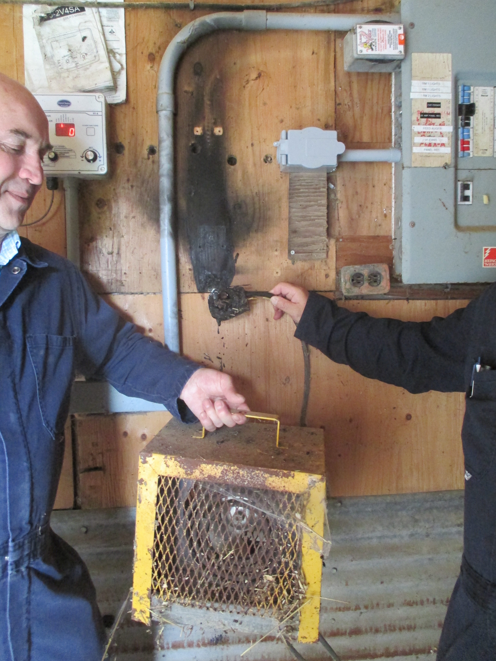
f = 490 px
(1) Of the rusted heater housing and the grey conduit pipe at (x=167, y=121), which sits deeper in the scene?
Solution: grey conduit pipe
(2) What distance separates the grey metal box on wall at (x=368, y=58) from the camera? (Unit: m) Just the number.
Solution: 0.946
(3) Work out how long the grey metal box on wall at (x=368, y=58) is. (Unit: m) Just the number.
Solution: 0.118
